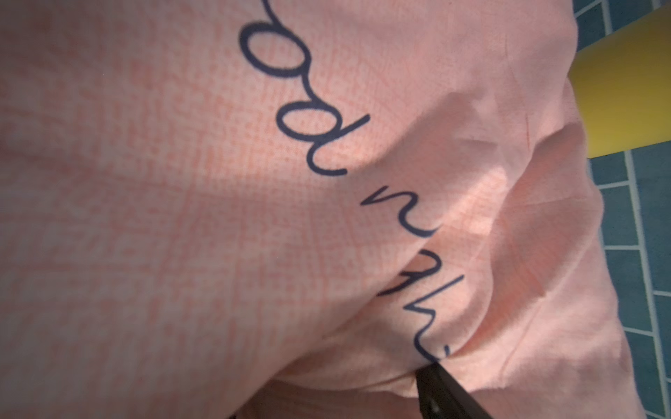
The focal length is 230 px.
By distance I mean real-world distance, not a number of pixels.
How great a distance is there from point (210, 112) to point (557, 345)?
7.43 inches

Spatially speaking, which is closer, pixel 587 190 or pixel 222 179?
pixel 222 179

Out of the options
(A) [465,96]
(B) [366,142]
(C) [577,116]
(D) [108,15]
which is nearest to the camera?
(D) [108,15]

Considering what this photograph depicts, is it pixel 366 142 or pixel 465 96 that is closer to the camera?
pixel 366 142

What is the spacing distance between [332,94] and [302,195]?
0.107 ft

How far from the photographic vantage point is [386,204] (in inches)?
3.26

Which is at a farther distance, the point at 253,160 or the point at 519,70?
the point at 519,70

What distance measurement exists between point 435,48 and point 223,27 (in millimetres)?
85

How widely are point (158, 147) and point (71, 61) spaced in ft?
0.07

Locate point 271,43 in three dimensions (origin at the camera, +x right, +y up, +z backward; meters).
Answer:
(-0.017, 0.046, -0.066)

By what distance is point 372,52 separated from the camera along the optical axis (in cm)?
8.1

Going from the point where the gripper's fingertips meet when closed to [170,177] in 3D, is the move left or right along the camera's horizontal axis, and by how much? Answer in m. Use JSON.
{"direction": "left", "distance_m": 0.045}

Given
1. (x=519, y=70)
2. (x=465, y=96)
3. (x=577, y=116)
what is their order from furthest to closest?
(x=577, y=116)
(x=519, y=70)
(x=465, y=96)

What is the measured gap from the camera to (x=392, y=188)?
0.09 meters

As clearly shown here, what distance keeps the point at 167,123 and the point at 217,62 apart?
0.066 ft

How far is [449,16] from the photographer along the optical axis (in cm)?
10.3

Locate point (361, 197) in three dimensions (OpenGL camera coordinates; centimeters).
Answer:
(1.1, 0.6, -8.4)

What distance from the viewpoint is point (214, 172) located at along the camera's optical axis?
6.9 centimetres

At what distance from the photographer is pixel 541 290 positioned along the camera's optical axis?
0.369ft

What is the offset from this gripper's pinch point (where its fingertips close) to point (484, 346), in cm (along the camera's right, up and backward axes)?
(6.8, -0.3, -0.8)

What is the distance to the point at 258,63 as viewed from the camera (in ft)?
0.22

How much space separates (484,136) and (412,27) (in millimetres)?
52

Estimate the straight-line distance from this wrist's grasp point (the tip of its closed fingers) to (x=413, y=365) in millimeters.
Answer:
32

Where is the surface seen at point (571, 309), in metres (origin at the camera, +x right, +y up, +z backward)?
(0.129, -0.047, -0.126)

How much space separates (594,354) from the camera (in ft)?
0.42

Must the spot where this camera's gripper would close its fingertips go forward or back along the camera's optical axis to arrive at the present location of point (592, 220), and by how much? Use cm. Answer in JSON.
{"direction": "forward", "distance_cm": 3.4}

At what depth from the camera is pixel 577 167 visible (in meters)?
0.14
